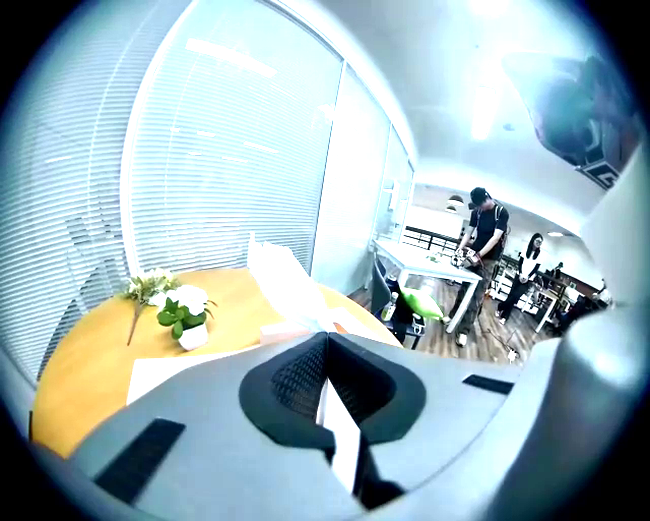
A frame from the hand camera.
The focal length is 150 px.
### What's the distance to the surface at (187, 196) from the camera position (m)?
Somewhere near 0.51 m.

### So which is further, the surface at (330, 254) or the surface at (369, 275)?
The surface at (369, 275) lies farther out.

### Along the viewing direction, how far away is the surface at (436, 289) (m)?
That's 2.60 m.

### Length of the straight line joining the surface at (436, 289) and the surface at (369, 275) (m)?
Approximately 1.52 m.

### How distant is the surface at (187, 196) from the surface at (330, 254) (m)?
Looks like 1.17 m.

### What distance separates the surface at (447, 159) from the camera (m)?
It's about 2.73 m away.

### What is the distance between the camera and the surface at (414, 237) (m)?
It's roughly 3.90 m from the lens.

